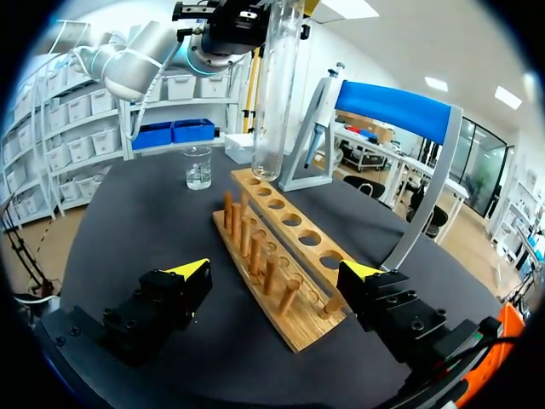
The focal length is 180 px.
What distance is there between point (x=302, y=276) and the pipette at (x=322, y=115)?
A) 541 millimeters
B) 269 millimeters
B
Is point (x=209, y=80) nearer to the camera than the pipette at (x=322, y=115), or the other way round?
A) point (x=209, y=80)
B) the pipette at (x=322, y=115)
B
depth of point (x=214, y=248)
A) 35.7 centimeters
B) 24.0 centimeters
B
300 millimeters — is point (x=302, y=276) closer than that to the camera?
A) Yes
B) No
A
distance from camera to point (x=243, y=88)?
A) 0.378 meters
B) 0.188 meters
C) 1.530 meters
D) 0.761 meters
C
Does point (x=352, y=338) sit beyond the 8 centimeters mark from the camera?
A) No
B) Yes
B
